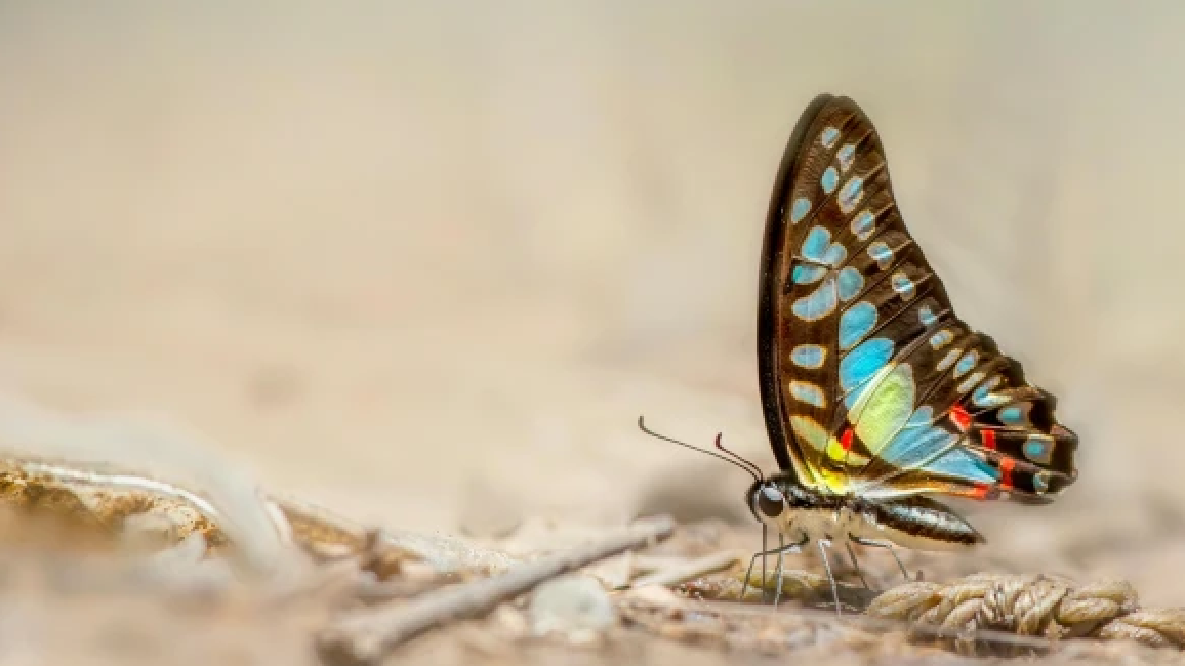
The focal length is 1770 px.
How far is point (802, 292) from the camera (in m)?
0.203
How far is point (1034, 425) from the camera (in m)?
0.213
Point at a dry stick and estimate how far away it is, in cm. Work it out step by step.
Location: (464, 601)
Endpoints: (316, 654), (673, 523)
Size in pixels = sqrt((673 - 316)**2 + (654 - 523)**2) = 380 px
True size ~ 3.2 cm
Distance = focal length * true size / size in pixels = 1770 * 3.2 / 380 = 14.9 cm
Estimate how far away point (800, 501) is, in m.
0.202
